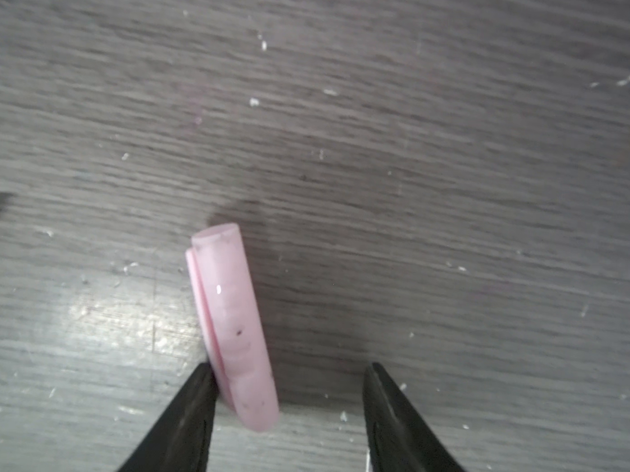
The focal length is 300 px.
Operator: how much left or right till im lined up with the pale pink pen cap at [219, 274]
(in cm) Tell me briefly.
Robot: Roughly 2 cm to the left.
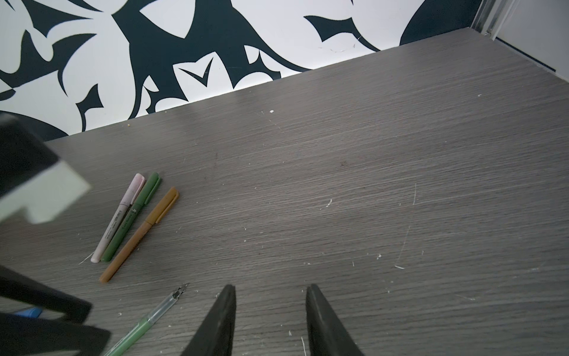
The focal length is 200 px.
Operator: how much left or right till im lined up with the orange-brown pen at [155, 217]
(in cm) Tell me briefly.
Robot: Roughly 16 cm to the left.
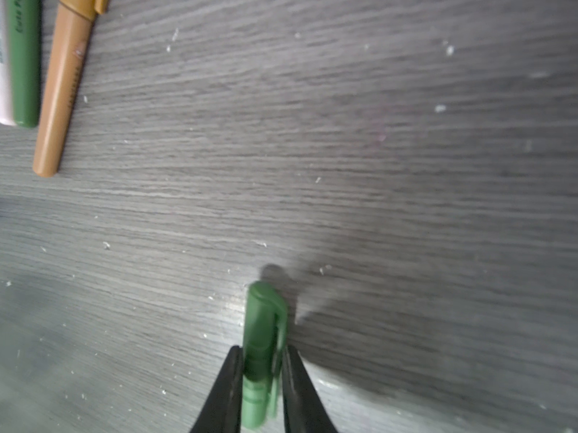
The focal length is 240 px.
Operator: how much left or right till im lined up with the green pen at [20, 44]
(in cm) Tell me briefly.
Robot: Roughly 12 cm to the left.
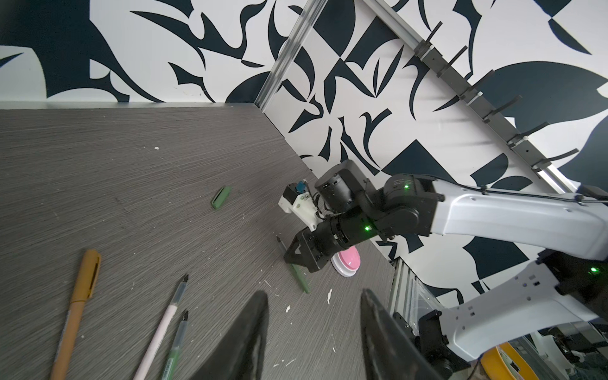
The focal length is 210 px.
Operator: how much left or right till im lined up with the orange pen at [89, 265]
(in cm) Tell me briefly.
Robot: Roughly 27 cm to the left.
